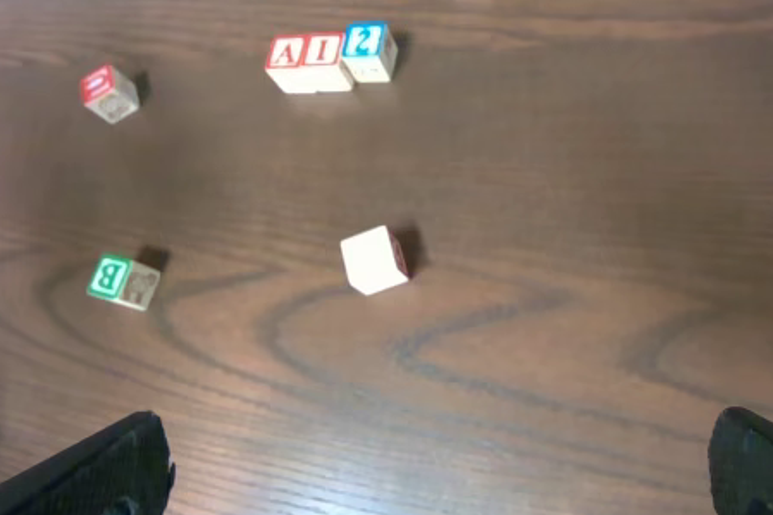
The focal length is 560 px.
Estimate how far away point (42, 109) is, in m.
0.512
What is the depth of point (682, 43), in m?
0.365
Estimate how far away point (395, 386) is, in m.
0.340
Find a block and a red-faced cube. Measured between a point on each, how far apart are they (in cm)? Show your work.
Block: pixel (376, 269), depth ≈ 34.0 cm
Red-faced cube: pixel (284, 69), depth ≈ 41.1 cm
Difference in the image plane ≈ 16.3 cm
Depth difference = 41.1 - 34.0 = 7.1 cm
Distance = √(difference in the image plane² + depth difference²) = √(16.3² + 7.1²) = 17.8 cm
